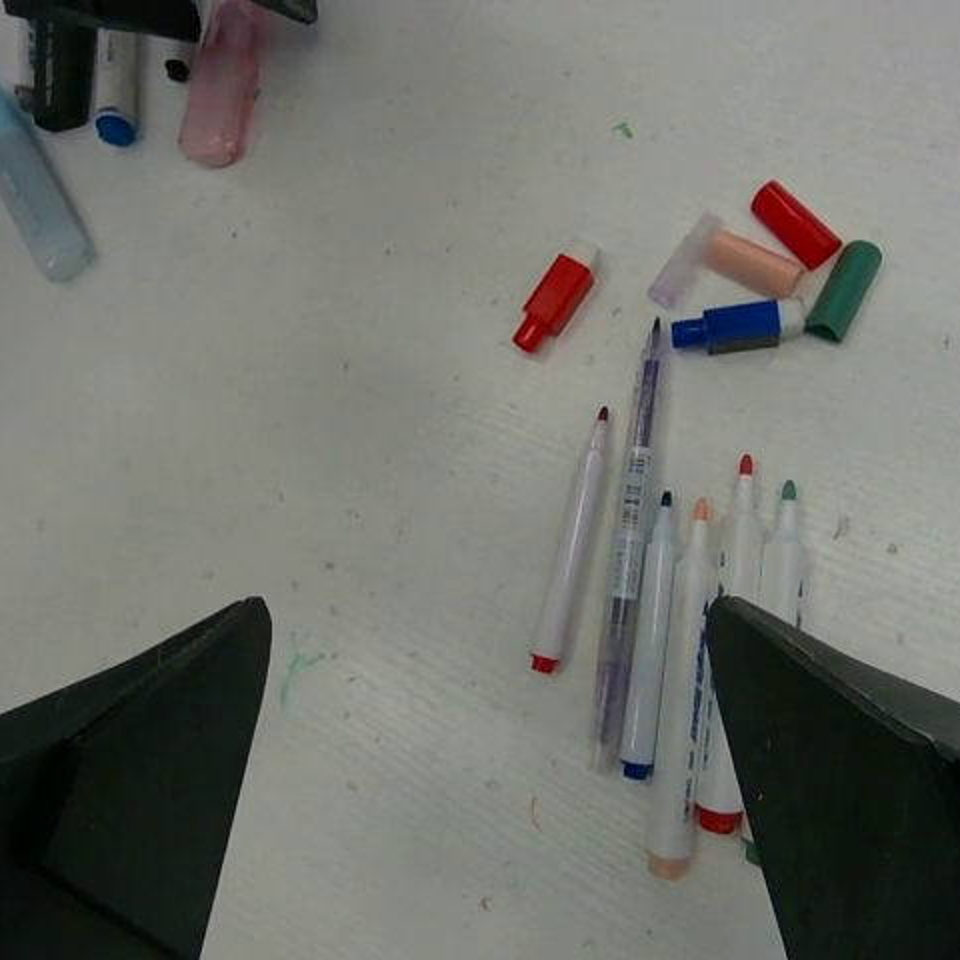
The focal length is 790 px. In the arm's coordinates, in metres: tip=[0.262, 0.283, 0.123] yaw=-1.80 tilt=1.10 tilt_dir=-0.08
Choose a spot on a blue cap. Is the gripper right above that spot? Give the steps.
Blue cap: at (115, 129)
Spot straight below the gripper: (591, 614)
Offset right in the picture ≈ -0.198 m
Offset up in the picture ≈ 0.209 m
Picture right, in the arm's axes = (cos(yaw), sin(yaw)) = (cos(-1.80), sin(-1.80)) = (-0.227, -0.974)
Picture up, in the arm's axes = (-sin(yaw), cos(yaw)) = (0.974, -0.227)
Move = offset right · picture right + offset up · picture up = -0.198 · (-0.227, -0.974) + 0.209 · (0.974, -0.227) = (0.249, 0.145) m
New position = tip + move = (0.262, 0.283) + (0.249, 0.145) = (0.511, 0.428) m
Distance to move = √(0.249² + 0.145²) = 0.288 m
Lined up (within 0.02 m)? 0.288 ≥ 0.02, so no
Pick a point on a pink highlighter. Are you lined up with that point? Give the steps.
Pink highlighter: at (227, 65)
Spot straight below the gripper: (591, 614)
Offset right in the picture ≈ -0.143 m
Offset up in the picture ≈ 0.227 m
Picture right, in the arm's axes = (cos(yaw), sin(yaw)) = (cos(-1.80), sin(-1.80)) = (-0.227, -0.974)
Picture up, in the arm's axes = (-sin(yaw), cos(yaw)) = (0.974, -0.227)
Move = offset right · picture right + offset up · picture up = -0.143 · (-0.227, -0.974) + 0.227 · (0.974, -0.227) = (0.254, 0.088) m
New position = tip + move = (0.262, 0.283) + (0.254, 0.088) = (0.516, 0.371) m
Distance to move = √(0.254² + 0.088²) = 0.269 m
Lined up (within 0.02 m)? 0.269 ≥ 0.02, so no
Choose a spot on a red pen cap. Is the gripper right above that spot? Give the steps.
Red pen cap: at (779, 209)
Spot straight below the gripper: (591, 614)
Offset right in the picture ≈ 0.067 m
Offset up in the picture ≈ 0.128 m
Picture right, in the arm's axes = (cos(yaw), sin(yaw)) = (cos(-1.80), sin(-1.80)) = (-0.227, -0.974)
Picture up, in the arm's axes = (-sin(yaw), cos(yaw)) = (0.974, -0.227)
Move = offset right · picture right + offset up · picture up = 0.067 · (-0.227, -0.974) + 0.128 · (0.974, -0.227) = (0.109, -0.094) m
New position = tip + move = (0.262, 0.283) + (0.109, -0.094) = (0.371, 0.189) m
Distance to move = √(0.109² + (-0.094)²) = 0.144 m
Lined up (within 0.02 m)? 0.144 ≥ 0.02, so no
